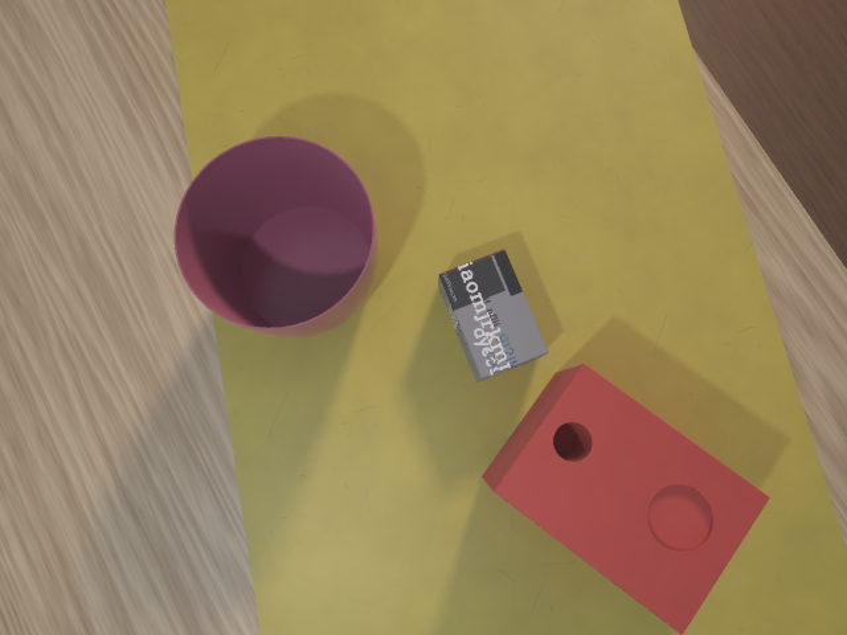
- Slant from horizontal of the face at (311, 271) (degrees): 0
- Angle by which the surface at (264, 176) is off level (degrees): 85
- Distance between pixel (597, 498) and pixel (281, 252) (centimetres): 26
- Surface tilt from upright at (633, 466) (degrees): 90
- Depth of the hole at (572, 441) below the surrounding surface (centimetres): 3
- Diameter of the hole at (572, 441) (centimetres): 2
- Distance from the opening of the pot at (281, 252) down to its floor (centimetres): 9
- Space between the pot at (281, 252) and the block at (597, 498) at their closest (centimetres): 13
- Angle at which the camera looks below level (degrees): 81
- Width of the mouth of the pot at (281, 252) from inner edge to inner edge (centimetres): 11
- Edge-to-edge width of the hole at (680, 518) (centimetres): 4
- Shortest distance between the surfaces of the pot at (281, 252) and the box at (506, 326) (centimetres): 4
